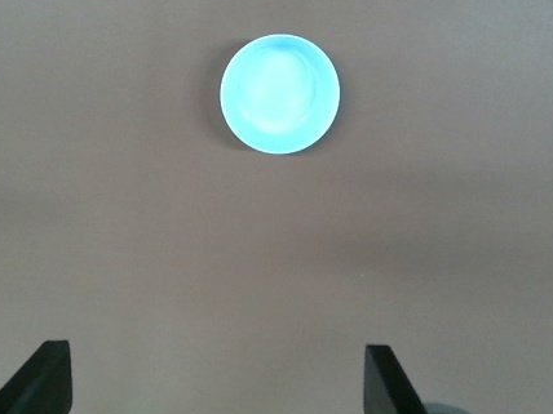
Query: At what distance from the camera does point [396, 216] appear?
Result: about 23.2 inches
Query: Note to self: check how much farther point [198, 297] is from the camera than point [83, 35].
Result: about 4.3 inches
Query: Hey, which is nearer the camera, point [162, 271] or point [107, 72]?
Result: point [107, 72]
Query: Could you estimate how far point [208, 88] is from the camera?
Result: about 20.7 inches
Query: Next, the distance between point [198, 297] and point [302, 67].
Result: about 11.6 inches
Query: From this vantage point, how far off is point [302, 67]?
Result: about 20.6 inches
